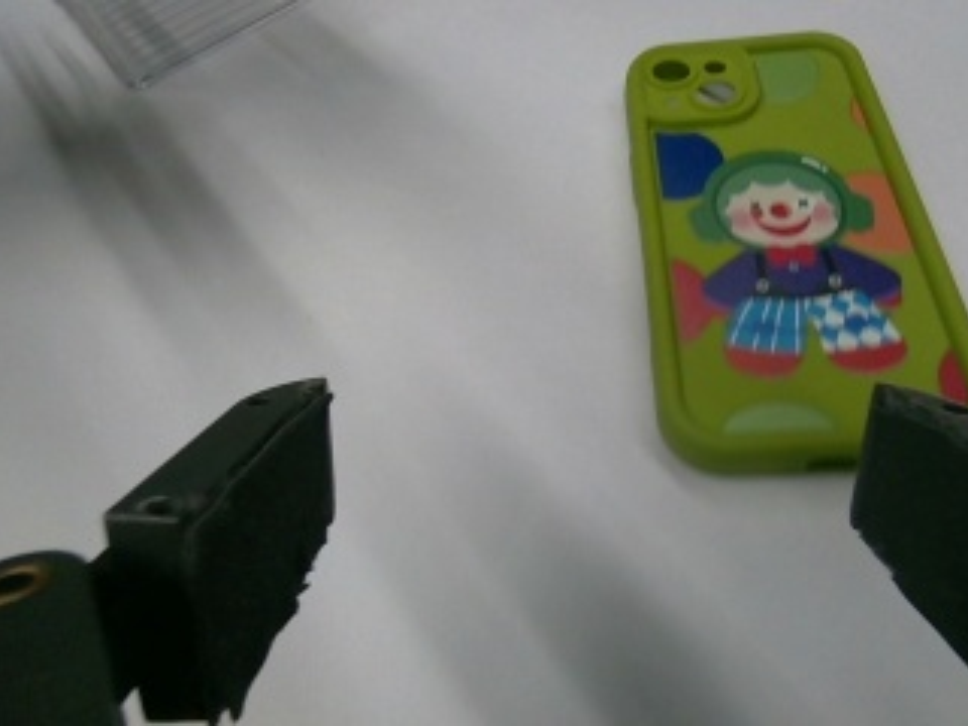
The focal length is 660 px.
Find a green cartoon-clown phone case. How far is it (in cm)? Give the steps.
Position in the image: (809, 310)
Endpoints: (646, 266), (932, 237)
Apparent span = √((932 − 646)² + (266 − 237)²) = 287 px
Physical span ≈ 7.4 cm
Depth = focal length × physical span / apparent span = 660 × 7.4 / 287 = 17.0 cm
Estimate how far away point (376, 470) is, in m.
0.170
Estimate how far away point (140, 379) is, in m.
0.196
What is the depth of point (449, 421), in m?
0.174
